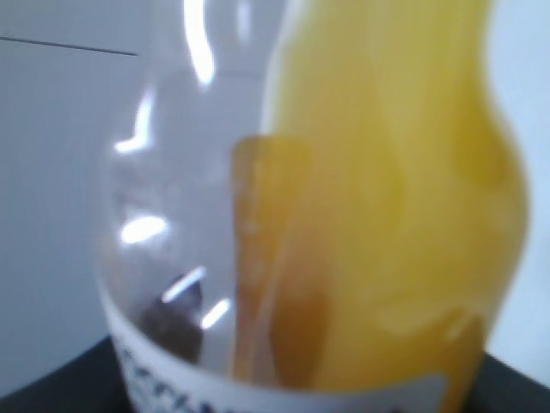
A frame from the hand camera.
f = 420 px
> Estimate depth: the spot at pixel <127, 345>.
~3.2 inches
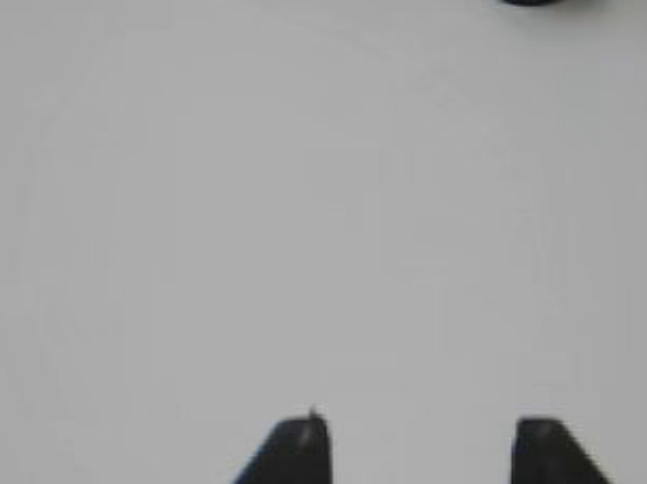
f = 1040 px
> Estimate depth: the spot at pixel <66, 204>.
~18.1 inches
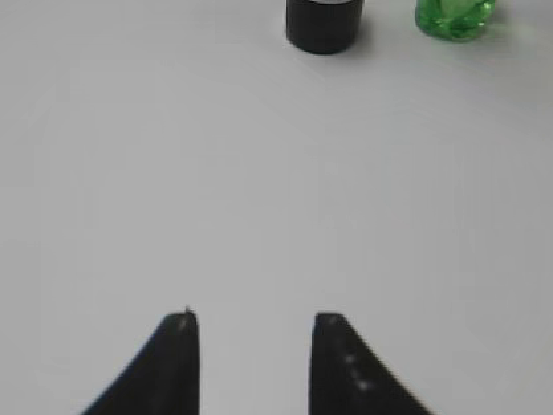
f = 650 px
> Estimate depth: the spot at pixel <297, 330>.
~14.8 inches
